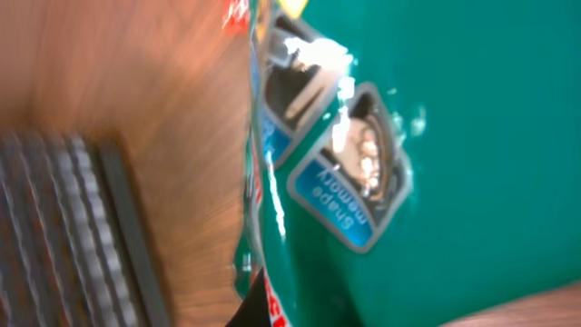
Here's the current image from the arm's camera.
Distance of the surface at <533, 114> from the lens? Round it.
The depth at the surface at <533, 114> is 6 inches.

Distance of the surface at <34, 305> from the lens? Round it.
The depth at the surface at <34, 305> is 12 inches.

Distance of the surface at <216, 26> from the lens? Round it.
The depth at the surface at <216, 26> is 11 inches.

